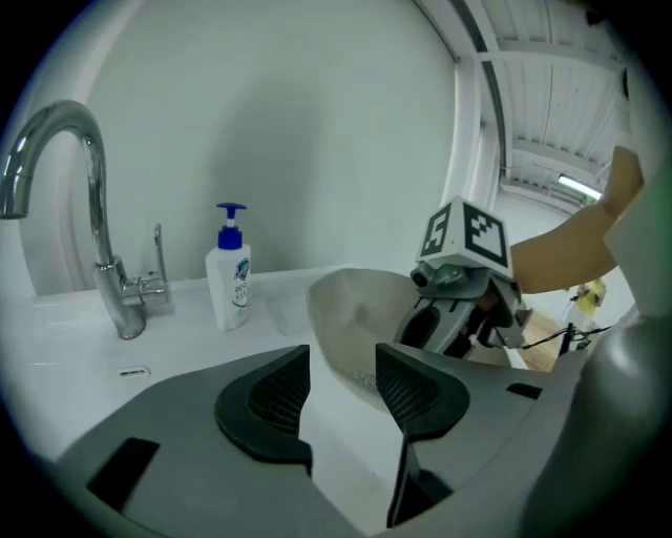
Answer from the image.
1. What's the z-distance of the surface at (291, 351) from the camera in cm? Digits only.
7.9
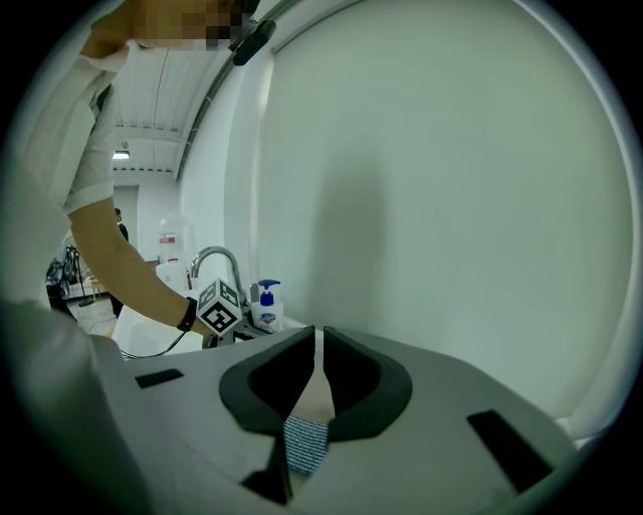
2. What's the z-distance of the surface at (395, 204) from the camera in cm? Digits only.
34.0
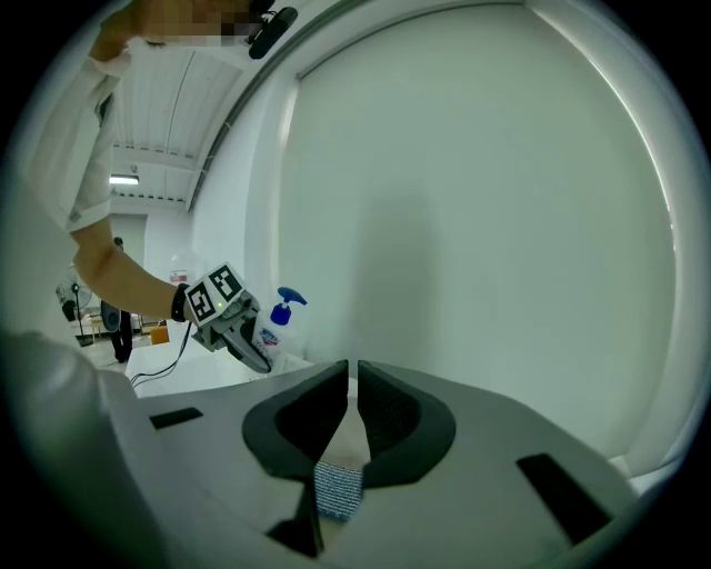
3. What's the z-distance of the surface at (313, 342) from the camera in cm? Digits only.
61.1
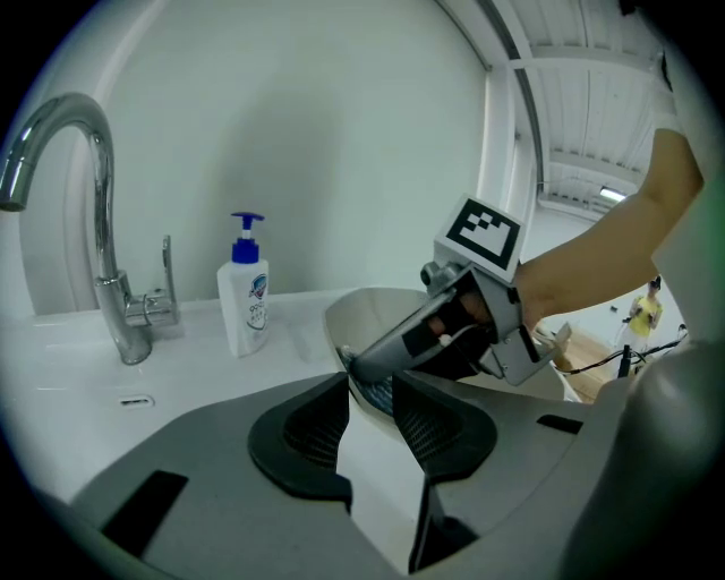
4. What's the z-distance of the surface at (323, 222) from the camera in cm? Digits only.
41.0
